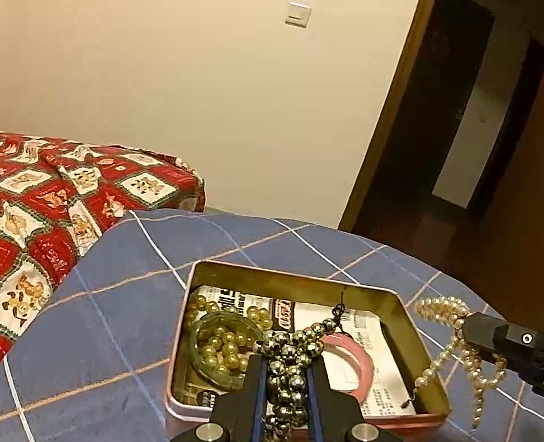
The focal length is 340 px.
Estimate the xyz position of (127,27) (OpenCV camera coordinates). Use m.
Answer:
(-0.638, -0.895, 1.272)

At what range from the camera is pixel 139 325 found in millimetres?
257

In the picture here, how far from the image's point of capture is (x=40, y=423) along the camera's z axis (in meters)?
0.151

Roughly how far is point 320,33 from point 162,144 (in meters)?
0.831

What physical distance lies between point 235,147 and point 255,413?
4.770 ft

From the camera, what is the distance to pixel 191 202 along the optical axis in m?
0.619

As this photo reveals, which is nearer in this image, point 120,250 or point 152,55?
point 120,250

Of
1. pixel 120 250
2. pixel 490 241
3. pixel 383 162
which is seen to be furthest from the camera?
pixel 383 162

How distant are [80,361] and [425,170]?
3249mm

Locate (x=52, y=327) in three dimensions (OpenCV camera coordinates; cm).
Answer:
(-17.5, 7.6, 22.2)

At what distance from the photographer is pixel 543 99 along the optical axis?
1.272 m

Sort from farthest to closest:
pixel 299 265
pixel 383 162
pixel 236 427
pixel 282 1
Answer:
1. pixel 383 162
2. pixel 282 1
3. pixel 299 265
4. pixel 236 427

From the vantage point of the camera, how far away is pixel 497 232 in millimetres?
1529

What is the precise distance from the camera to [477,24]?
7.642 feet

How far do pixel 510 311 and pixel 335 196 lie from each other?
3.155ft

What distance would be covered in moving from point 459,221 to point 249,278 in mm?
3383

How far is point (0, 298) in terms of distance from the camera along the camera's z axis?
239 millimetres

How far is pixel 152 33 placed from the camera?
1.285 metres

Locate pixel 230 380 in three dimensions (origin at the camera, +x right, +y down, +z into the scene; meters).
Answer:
(-0.031, 0.112, 0.225)

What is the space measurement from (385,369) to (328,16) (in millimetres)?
1357

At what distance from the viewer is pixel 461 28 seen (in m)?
2.381

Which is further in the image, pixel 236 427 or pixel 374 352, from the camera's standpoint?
pixel 374 352

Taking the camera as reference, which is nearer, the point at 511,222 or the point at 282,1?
the point at 282,1
